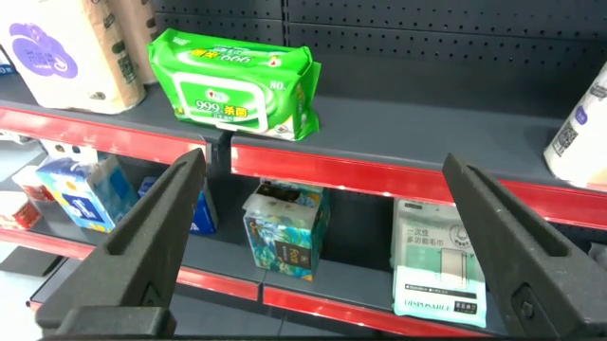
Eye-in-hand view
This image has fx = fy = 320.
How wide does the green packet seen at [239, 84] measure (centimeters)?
roughly 10.7 cm
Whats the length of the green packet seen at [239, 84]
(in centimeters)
roughly 18.9 cm
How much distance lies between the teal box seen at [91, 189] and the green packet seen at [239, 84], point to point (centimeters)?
roughly 55.7 cm
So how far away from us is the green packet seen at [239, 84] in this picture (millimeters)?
roughly 345 mm
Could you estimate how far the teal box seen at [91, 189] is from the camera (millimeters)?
roughly 706 mm
